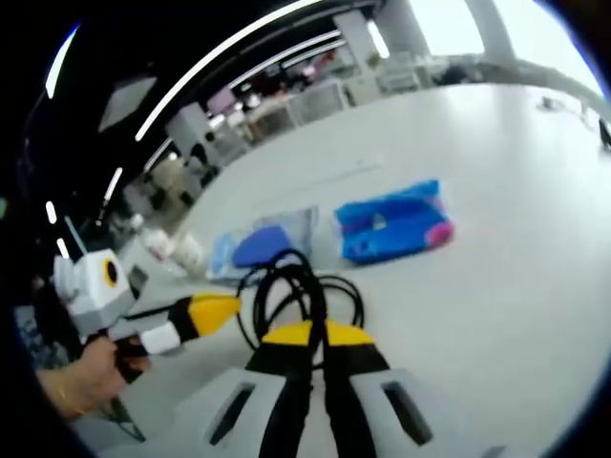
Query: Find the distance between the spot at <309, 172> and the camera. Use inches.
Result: Along the camera's viewing axis, the spot at <309, 172> is 17.6 in out.
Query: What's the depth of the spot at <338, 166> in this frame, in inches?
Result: The range from the camera to the spot at <338, 166> is 16.1 in.
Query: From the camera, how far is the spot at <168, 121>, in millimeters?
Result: The spot at <168, 121> sits 3851 mm from the camera.
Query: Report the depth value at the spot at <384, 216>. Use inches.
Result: The spot at <384, 216> is at a depth of 8.8 in.
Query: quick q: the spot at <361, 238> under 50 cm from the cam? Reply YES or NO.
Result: YES
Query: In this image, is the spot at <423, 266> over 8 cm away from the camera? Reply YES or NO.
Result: YES
